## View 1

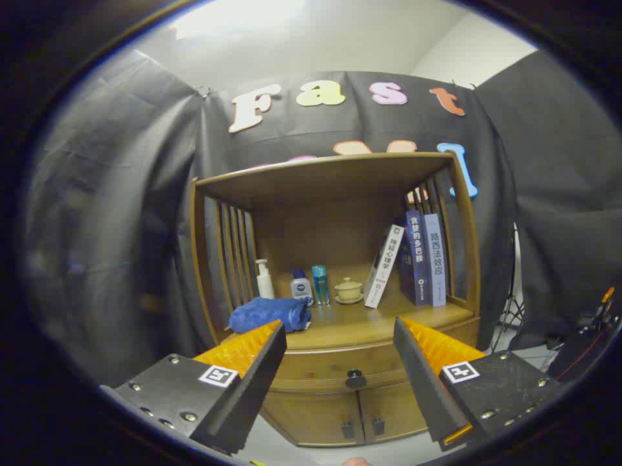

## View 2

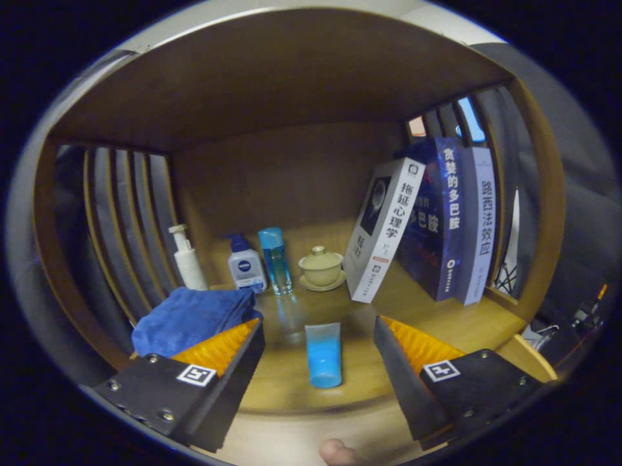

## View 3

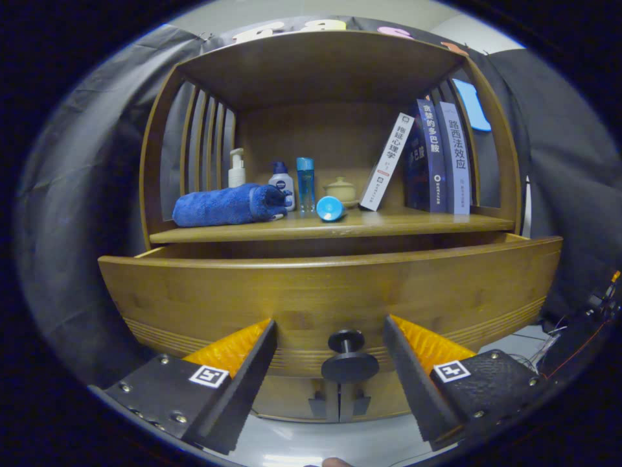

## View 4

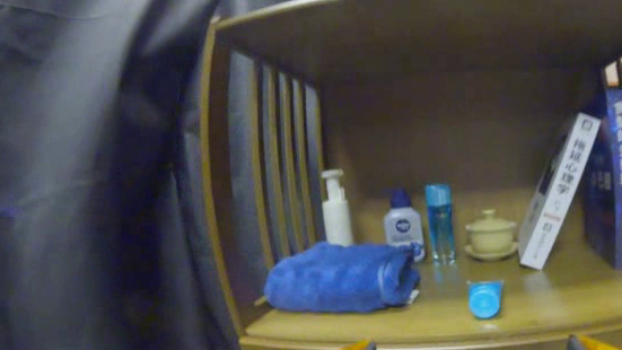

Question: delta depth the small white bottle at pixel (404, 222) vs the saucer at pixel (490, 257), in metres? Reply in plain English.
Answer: The small white bottle at pixel (404, 222) sits 0.078 m further back.

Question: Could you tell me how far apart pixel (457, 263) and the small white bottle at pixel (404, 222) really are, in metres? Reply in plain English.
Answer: About 0.113 m apart.

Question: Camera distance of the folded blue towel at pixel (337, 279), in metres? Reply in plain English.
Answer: 0.389 m from the camera.

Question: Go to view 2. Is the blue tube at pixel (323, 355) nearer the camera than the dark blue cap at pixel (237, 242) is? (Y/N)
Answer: Y

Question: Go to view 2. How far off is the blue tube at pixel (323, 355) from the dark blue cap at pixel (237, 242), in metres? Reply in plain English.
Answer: Just about 0.266 m.

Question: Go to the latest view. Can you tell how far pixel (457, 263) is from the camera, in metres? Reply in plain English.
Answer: Depth: 0.523 m.

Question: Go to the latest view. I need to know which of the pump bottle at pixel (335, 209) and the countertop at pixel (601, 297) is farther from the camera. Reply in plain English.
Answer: I'd go with the pump bottle.

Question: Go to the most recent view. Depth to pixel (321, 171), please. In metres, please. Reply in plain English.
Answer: I'd estimate 0.672 m.

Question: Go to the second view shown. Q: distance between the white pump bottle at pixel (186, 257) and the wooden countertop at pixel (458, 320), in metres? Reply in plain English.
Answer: They're about 0.444 m apart.

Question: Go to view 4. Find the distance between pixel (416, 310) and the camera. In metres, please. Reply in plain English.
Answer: Looks like 0.365 m.

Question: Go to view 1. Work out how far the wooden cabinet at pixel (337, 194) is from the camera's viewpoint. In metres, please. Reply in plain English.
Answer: Somewhere near 0.613 m.

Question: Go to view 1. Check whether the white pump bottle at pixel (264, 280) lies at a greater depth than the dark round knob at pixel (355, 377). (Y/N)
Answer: Y

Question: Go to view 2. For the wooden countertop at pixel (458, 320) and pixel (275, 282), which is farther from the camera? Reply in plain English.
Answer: Farther: pixel (275, 282)

